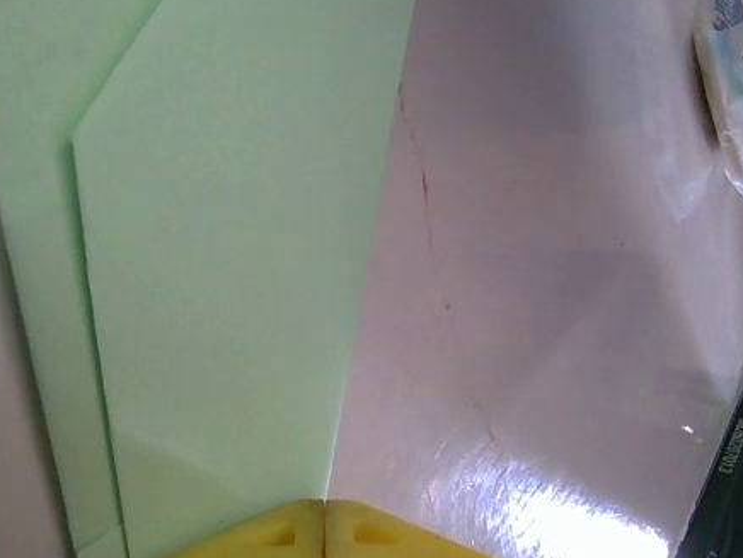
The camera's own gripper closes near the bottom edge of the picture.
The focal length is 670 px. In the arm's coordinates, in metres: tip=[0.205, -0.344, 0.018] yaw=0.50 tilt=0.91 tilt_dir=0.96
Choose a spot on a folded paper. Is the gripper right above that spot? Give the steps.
Folded paper: pixel (227, 255)
Where the gripper would land: (293, 525)
Offset right in the picture: about -0.012 m
Offset up in the picture: about 0.040 m
Picture right, in the arm's axes = (cos(yaw), sin(yaw)) = (cos(0.50), sin(0.50)) = (0.878, 0.479)
Picture up, in the arm's axes = (-sin(yaw), cos(yaw)) = (-0.479, 0.878)
Move = offset right * picture right + offset up * picture up = -0.012 * (0.878, 0.479) + 0.040 * (-0.479, 0.878) = (-0.030, 0.029) m
Target = tip + move = (0.205, -0.344) + (-0.030, 0.029) = (0.175, -0.315) m
Length of the move = sqrt((-0.030)^2 + 0.029^2) = 0.042 m
Lined up (within 0.02 m)? 0.042 >= 0.02, so no
